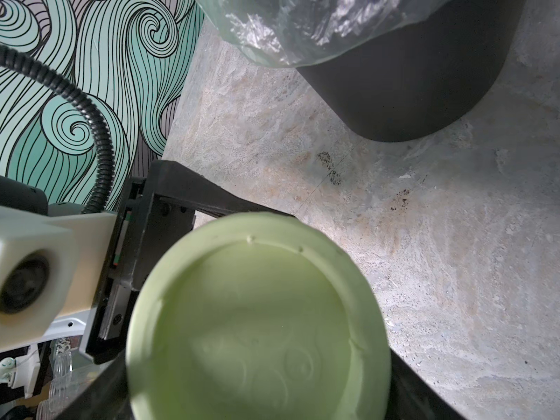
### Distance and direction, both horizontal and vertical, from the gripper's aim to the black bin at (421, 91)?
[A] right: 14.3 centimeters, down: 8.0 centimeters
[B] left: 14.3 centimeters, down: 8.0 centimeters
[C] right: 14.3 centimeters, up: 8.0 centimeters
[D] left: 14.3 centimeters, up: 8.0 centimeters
C

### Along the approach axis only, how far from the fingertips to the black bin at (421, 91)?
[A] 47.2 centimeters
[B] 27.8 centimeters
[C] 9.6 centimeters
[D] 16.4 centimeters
D

